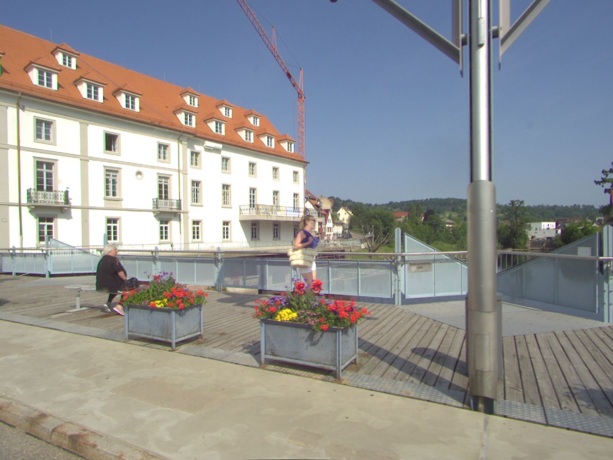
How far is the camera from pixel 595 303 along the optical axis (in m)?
6.23

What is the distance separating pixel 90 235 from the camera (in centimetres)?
2714

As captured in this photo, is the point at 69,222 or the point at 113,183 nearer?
the point at 69,222

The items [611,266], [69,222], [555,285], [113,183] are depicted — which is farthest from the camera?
[113,183]

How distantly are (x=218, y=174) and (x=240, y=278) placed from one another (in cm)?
2988

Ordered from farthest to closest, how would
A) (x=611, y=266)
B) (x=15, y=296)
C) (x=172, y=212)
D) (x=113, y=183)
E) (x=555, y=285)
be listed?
(x=172, y=212), (x=113, y=183), (x=15, y=296), (x=555, y=285), (x=611, y=266)

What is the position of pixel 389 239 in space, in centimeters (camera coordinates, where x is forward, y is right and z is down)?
(7838, 1708, 198)

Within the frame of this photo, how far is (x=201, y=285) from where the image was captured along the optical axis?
971cm

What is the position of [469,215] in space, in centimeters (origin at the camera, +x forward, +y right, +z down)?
(308, 130, -11)

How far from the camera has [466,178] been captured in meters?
3.11

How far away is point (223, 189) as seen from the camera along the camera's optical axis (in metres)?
38.3

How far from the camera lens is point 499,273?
2.93m

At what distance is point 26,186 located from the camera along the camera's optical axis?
24.0 m

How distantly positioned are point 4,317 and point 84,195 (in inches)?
922

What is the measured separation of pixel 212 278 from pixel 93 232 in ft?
73.1

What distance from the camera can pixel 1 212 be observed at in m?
22.9

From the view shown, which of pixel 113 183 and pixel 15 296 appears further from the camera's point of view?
pixel 113 183

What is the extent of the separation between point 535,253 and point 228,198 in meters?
34.3

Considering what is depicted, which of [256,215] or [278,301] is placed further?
[256,215]

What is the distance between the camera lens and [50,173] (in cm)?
2914

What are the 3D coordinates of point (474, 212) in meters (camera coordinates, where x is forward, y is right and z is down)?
(3.04, 1.33, -0.13)

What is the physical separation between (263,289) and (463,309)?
4.29m

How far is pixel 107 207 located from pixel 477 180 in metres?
30.0
